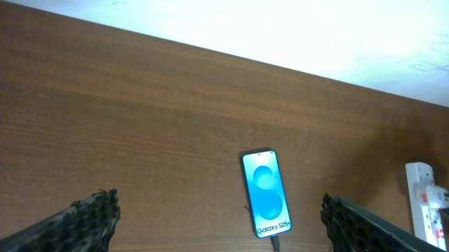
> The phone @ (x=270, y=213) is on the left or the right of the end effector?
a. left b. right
b
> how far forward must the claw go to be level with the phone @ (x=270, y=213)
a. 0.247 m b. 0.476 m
a
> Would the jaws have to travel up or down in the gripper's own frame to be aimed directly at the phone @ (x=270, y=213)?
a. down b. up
a
